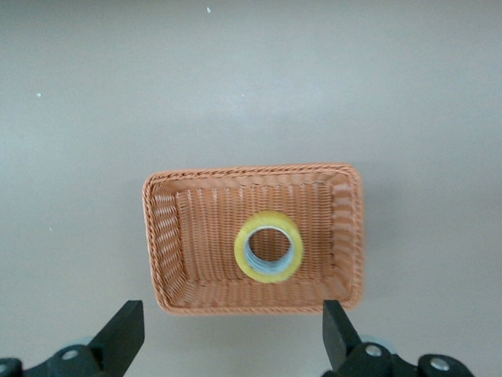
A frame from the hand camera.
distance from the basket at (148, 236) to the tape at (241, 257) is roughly 155 millimeters
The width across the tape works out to 114 millimeters.
